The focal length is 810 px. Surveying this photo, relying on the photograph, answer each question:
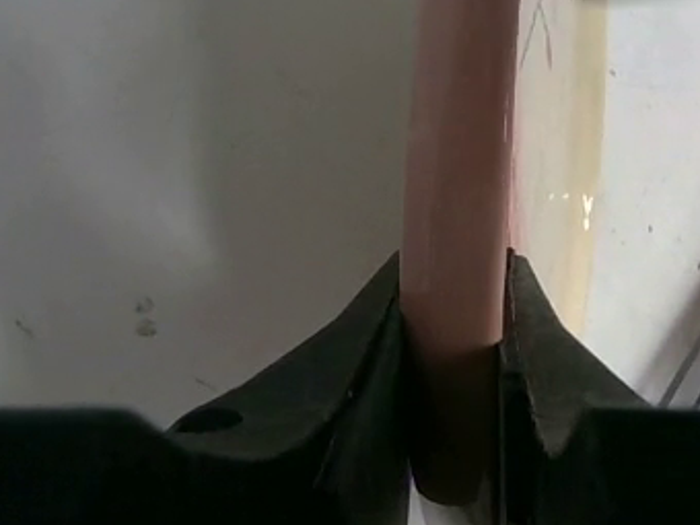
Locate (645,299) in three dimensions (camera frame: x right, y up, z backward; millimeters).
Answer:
(124, -16, -330)

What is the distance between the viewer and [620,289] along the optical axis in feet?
1.042

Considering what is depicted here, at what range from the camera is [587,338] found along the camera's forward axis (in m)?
0.303

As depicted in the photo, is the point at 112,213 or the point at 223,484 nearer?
the point at 223,484

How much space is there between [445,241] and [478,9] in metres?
0.029

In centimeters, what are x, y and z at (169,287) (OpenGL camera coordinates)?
(-4.0, -0.5, -19.4)

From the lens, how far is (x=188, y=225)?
0.196m

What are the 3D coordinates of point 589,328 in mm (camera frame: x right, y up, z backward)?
(91, -26, -304)

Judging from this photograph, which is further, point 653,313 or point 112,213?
point 653,313

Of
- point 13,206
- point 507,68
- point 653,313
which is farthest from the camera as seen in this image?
point 653,313

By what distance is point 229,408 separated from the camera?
8.3cm

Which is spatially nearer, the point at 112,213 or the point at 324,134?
the point at 112,213

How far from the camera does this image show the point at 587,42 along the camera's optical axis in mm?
285

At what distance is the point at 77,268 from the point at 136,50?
0.160 ft

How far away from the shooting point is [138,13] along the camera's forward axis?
0.606 ft

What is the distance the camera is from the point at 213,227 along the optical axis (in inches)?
7.85

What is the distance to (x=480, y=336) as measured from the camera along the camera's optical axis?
0.101 metres

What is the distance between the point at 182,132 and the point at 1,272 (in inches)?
1.89

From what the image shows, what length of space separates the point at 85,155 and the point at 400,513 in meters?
0.107

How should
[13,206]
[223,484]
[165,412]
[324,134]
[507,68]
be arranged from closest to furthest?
[223,484] < [507,68] < [13,206] < [165,412] < [324,134]

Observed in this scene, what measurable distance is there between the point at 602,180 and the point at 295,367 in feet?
0.780

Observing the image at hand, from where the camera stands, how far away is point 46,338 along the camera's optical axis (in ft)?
0.583
